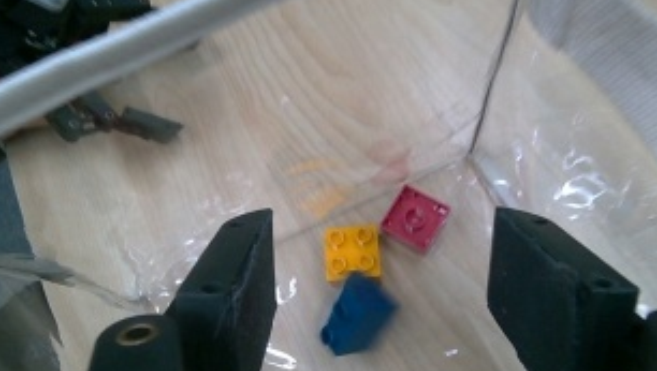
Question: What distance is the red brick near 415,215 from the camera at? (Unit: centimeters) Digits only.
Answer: 28.1

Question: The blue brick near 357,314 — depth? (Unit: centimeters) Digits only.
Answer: 25.2

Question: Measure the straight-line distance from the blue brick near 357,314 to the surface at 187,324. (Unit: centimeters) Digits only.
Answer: 19.2

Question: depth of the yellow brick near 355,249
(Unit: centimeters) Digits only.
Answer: 26.7

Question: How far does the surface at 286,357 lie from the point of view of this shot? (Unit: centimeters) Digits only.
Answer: 27.0

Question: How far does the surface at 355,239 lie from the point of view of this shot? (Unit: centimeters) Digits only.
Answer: 26.7

